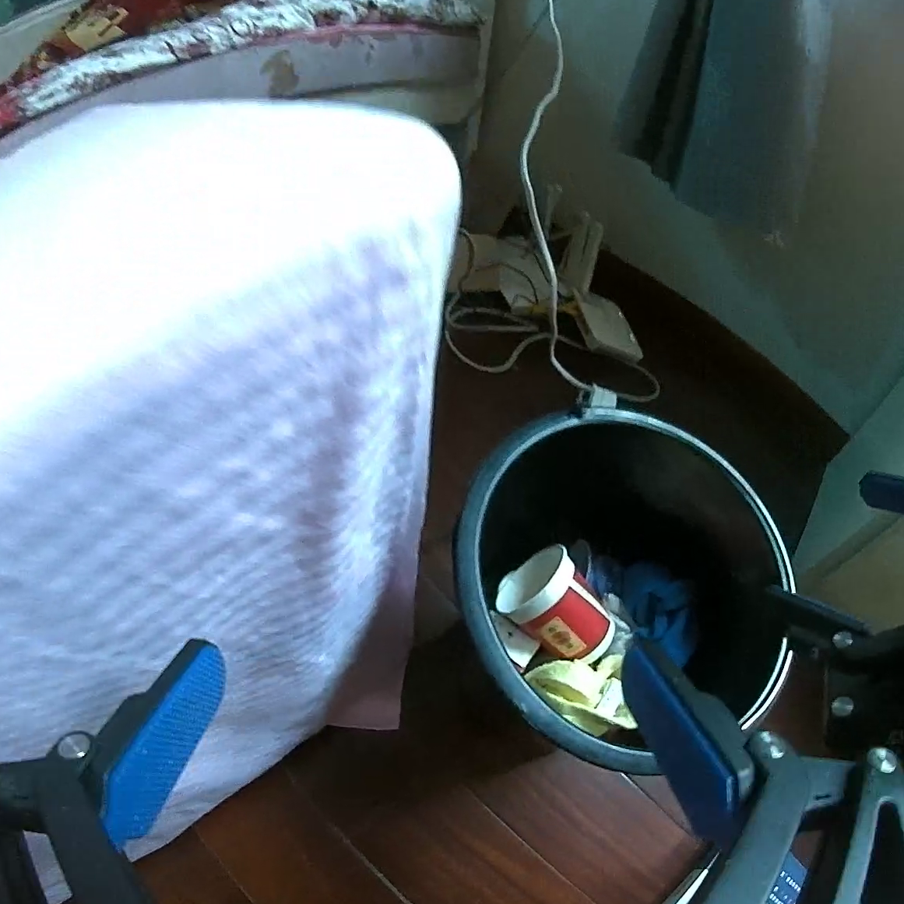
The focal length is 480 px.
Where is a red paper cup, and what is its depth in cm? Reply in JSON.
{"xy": [550, 603], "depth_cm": 32.8}
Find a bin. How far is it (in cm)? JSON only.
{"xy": [624, 480], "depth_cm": 35.4}
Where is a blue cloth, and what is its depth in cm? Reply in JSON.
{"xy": [650, 593], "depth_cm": 35.2}
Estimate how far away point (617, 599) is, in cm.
37.5
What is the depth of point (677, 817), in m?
0.370
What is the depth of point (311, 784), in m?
0.391
